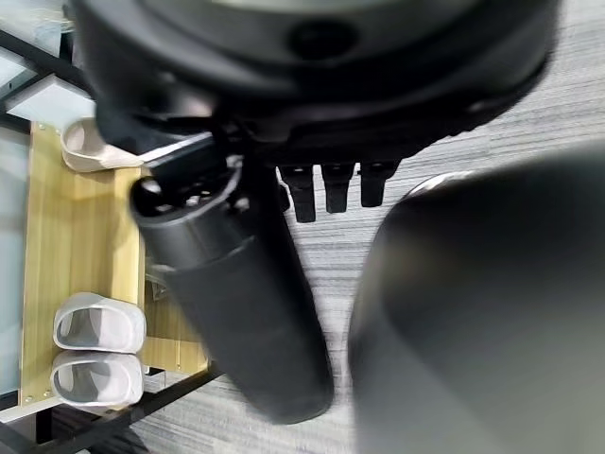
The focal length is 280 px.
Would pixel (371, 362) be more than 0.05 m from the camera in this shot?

yep

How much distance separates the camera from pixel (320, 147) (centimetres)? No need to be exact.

7 cm

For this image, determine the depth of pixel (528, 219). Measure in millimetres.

76 mm

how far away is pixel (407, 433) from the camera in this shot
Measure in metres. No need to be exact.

0.08 m

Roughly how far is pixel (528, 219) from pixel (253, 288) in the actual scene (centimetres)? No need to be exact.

7 cm

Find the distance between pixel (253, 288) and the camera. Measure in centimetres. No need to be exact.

7 cm

